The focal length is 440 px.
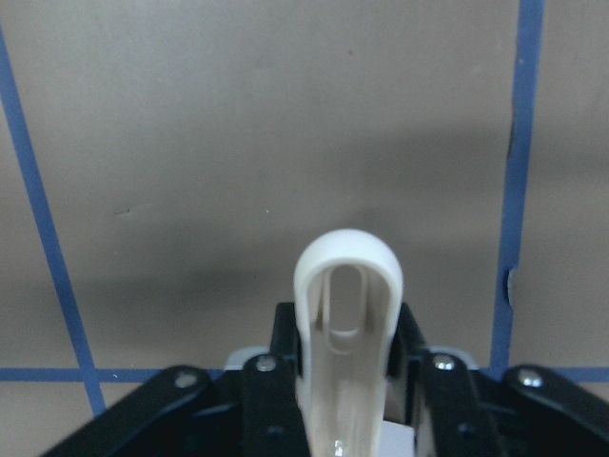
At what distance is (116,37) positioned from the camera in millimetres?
208

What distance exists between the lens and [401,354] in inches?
5.09

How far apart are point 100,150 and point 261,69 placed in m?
0.093

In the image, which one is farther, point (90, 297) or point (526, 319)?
point (90, 297)

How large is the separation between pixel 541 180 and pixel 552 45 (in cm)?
6.0

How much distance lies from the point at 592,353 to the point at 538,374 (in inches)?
6.41

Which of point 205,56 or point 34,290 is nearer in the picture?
point 205,56

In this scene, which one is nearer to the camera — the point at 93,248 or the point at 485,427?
the point at 485,427

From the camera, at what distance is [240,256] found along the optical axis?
0.234 metres

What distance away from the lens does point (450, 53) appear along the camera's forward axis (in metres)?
0.195

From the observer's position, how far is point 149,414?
0.300ft

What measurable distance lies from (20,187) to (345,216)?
0.174 metres

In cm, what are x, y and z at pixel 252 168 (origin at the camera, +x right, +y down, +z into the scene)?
(-2.8, -2.9, 21.9)

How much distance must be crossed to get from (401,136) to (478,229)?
2.38 inches

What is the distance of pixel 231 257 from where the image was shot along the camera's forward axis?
235 mm

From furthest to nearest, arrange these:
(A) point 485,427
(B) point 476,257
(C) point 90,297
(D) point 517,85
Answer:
1. (C) point 90,297
2. (B) point 476,257
3. (D) point 517,85
4. (A) point 485,427

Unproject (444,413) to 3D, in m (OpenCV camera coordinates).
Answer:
(0.027, 0.038, 0.089)

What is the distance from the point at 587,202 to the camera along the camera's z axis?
0.682 ft

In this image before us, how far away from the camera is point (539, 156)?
20.4cm

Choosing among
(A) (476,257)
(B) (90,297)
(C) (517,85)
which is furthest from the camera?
(B) (90,297)

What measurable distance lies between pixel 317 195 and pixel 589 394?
0.475ft

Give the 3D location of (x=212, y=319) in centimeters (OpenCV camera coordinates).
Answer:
(-5.5, 5.3, 25.2)

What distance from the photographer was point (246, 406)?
9.3 cm
